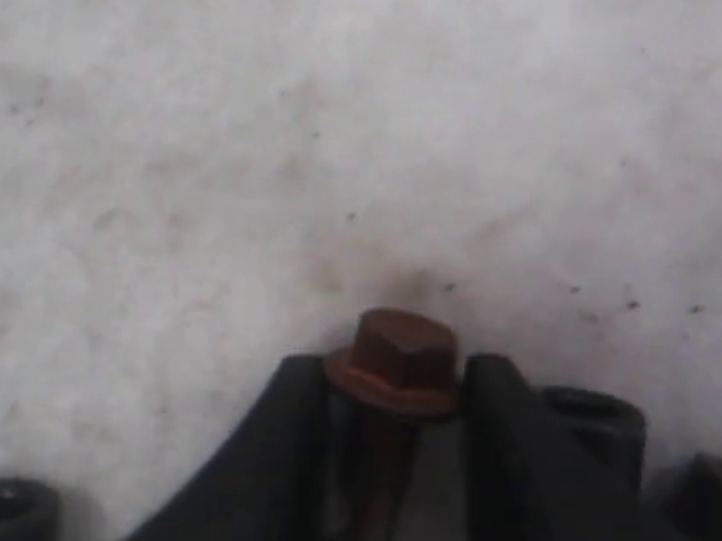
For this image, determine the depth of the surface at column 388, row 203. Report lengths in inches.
That's 5 in.
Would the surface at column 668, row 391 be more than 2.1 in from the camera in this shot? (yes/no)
Yes
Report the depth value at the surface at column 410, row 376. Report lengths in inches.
It's about 4 in away.
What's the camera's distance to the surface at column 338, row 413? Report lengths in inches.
Approximately 5 in.
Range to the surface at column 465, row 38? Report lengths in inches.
Maybe 5 in.
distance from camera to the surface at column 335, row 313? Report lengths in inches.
Looks like 5 in.
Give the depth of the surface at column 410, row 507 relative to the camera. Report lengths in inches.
The camera is 5 in from the surface at column 410, row 507.
